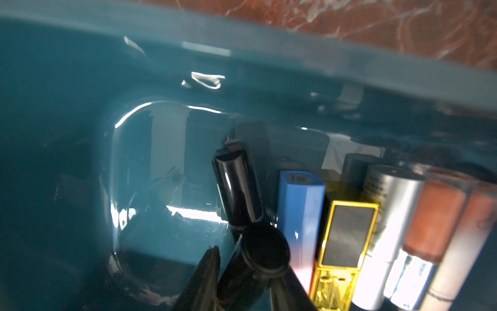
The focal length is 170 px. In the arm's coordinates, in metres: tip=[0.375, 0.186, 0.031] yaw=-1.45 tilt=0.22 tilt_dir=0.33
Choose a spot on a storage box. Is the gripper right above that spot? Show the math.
Storage box: at (80, 107)
Going straight down, the gripper lands at: (243, 255)
Gap right in the picture ≈ -0.073 m
Gap up in the picture ≈ 0.072 m
Picture right, in the arm's axes = (cos(yaw), sin(yaw)) = (cos(-1.45), sin(-1.45)) = (0.121, -0.993)
Picture up, in the arm's axes = (-sin(yaw), cos(yaw)) = (0.993, 0.121)
Move = gap right × picture right + gap up × picture up = -0.073 × (0.121, -0.993) + 0.072 × (0.993, 0.121) = (0.063, 0.081) m
Goal = tip + move = (0.375, 0.186) + (0.063, 0.081) = (0.438, 0.267) m
Distance to move = √(0.063² + 0.081²) = 0.103 m
Lined up (within 0.02 m)? 0.103 ≥ 0.02, so no
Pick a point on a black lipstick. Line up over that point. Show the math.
Black lipstick: at (264, 247)
Going straight down, the gripper lands at: (243, 255)
Gap right in the picture ≈ 0.009 m
Gap up in the picture ≈ 0.023 m
Picture right, in the arm's axes = (cos(yaw), sin(yaw)) = (cos(-1.45), sin(-1.45)) = (0.121, -0.993)
Picture up, in the arm's axes = (-sin(yaw), cos(yaw)) = (0.993, 0.121)
Move = gap right × picture right + gap up × picture up = 0.009 × (0.121, -0.993) + 0.023 × (0.993, 0.121) = (0.024, -0.006) m
Goal = tip + move = (0.375, 0.186) + (0.024, -0.006) = (0.399, 0.180) m
Distance to move = √(0.024² + (-0.006)²) = 0.025 m
Lined up before moving (within 0.02 m)? 0.025 ≥ 0.02, so no
